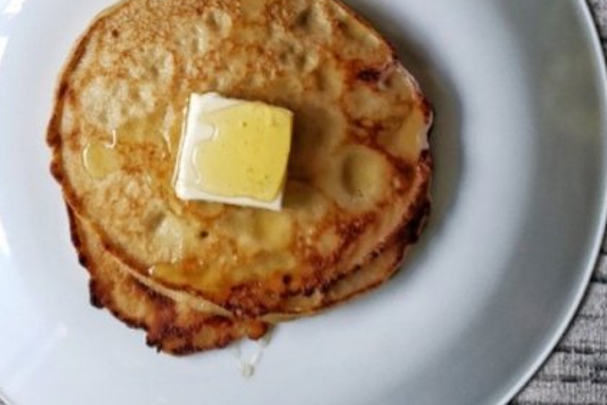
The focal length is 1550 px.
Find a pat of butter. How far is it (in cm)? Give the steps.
Position in the image: (233, 151)
Endpoints: (181, 141), (286, 161)
Span in the image = √((286 - 181)² + (161 - 141)²) = 107 px
Physical span ≈ 3.6 cm
Depth = focal length · physical span / span in the image = 1550 · 3.6 / 107 = 52.1 cm
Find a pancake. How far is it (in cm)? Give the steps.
Position in the image: (248, 63)
Endpoints: (48, 129), (429, 170)
Span in the image = √((429 - 48)² + (170 - 129)²) = 383 px
Physical span ≈ 13.5 cm
Depth = focal length · physical span / span in the image = 1550 · 13.5 / 383 = 54.6 cm
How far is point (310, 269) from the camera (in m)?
0.540
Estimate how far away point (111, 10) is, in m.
0.556
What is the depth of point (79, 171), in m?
0.549
